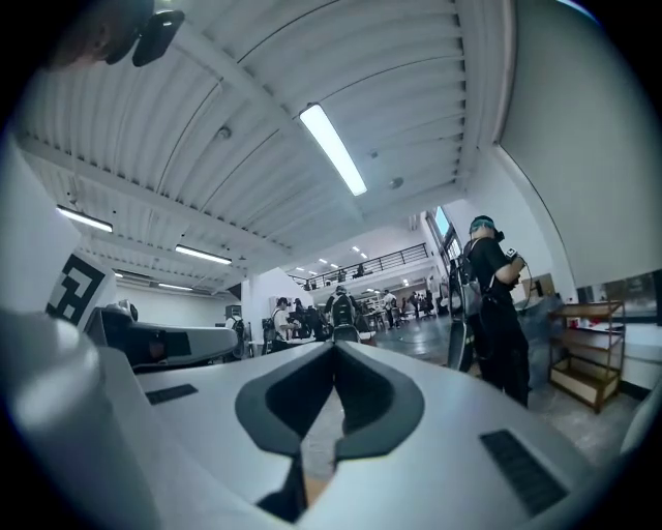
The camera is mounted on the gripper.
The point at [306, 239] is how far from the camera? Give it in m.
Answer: 3.414 m.
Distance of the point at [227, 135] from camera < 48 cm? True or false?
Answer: false
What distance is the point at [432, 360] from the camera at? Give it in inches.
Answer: The point at [432, 360] sits about 72.2 in away.
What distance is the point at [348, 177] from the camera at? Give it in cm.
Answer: Its depth is about 157.4 cm.
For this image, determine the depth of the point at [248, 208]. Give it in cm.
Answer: It's roughly 215.9 cm from the lens.
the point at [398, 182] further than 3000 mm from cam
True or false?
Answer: false
